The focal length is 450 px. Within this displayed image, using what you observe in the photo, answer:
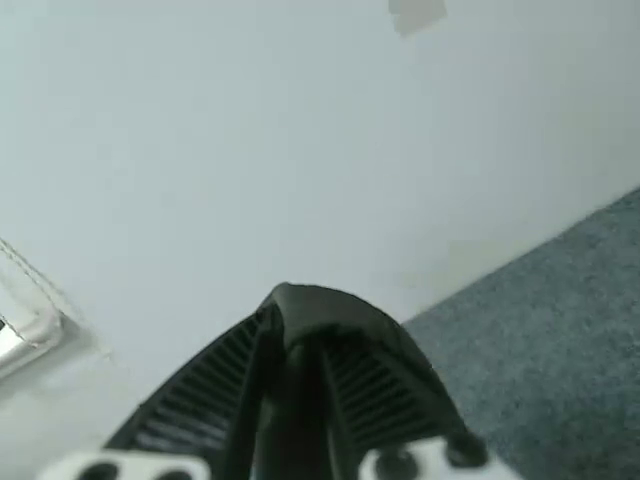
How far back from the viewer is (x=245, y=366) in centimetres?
10.3

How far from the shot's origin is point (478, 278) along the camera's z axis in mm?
624

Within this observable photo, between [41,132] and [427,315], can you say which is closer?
[41,132]

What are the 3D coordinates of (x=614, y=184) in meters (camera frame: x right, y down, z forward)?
(0.395, -0.075, 0.603)

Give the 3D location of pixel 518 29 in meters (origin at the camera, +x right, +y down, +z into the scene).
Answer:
(0.221, -0.233, 0.499)

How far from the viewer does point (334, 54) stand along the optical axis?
465 mm

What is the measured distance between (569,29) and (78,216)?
581mm

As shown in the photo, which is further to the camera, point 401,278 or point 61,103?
point 401,278

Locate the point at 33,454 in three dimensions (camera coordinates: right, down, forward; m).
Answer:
(-0.375, 0.282, 0.593)

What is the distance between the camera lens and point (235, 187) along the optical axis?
497mm

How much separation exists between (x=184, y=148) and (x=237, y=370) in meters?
0.405

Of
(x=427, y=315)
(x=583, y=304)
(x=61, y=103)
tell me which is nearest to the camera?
(x=61, y=103)

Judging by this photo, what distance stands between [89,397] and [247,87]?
427 mm

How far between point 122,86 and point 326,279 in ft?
1.020

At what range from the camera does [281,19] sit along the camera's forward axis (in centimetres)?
44.2

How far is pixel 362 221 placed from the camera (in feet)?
1.796

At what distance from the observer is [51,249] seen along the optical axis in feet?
1.589

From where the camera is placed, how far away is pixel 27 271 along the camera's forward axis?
19.30 inches

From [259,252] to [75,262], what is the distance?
0.200m

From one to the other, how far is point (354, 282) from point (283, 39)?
297 millimetres

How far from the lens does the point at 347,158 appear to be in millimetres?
512

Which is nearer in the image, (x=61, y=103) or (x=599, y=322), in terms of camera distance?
(x=61, y=103)

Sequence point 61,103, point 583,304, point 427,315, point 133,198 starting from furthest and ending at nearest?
point 427,315
point 583,304
point 133,198
point 61,103
